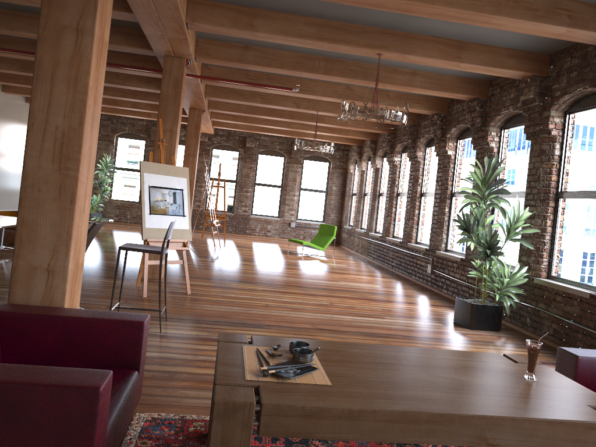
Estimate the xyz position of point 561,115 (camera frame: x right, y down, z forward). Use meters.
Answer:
(3.15, -1.01, 6.16)

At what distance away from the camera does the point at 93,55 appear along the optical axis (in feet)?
9.11

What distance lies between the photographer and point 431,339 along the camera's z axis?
541 cm

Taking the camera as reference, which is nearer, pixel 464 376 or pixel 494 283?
pixel 464 376

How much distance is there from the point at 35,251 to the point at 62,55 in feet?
3.45

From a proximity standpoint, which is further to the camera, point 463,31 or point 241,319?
point 463,31

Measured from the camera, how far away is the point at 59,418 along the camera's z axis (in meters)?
1.69

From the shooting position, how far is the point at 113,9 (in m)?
5.59

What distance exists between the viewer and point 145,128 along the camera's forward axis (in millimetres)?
15979

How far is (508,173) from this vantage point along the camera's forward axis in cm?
736

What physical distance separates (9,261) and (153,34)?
12.8 feet

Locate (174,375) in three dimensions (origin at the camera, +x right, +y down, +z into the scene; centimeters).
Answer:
(-85, 121, 354)

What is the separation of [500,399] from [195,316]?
3675mm

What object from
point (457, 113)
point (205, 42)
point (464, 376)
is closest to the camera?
point (464, 376)

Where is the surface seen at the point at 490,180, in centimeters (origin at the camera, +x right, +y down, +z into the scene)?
(228, -23, 610)

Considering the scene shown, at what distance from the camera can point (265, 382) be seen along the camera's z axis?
2.05 m

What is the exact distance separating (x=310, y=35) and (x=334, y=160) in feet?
36.0

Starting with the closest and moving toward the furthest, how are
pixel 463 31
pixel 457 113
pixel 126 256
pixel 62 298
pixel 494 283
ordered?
1. pixel 62 298
2. pixel 126 256
3. pixel 463 31
4. pixel 494 283
5. pixel 457 113

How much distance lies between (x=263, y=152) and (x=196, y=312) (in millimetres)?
11524

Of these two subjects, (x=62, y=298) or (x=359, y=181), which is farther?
(x=359, y=181)

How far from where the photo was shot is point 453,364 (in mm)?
2602

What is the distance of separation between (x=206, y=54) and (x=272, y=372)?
5849 mm

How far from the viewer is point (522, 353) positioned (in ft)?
17.2
